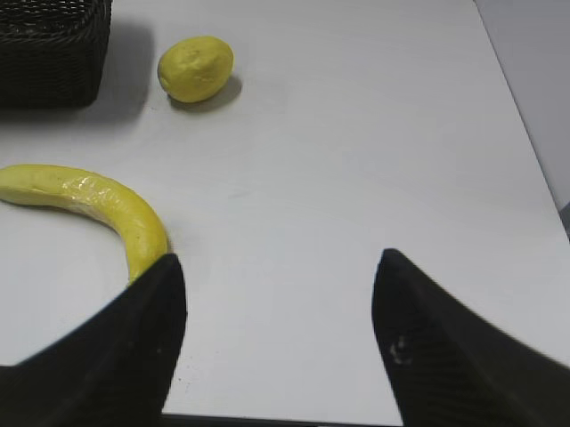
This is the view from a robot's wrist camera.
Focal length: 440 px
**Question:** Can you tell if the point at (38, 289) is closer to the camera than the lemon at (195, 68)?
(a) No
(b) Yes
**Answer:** b

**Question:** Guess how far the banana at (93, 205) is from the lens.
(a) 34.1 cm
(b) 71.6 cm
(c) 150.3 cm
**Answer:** a

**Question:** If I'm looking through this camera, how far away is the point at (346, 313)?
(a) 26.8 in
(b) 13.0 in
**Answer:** b

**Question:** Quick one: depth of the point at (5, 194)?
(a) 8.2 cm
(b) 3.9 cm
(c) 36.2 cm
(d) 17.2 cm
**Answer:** c

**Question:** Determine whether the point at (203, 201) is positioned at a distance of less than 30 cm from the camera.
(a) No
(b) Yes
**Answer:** a

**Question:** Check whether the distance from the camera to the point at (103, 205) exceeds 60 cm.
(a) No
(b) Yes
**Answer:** a

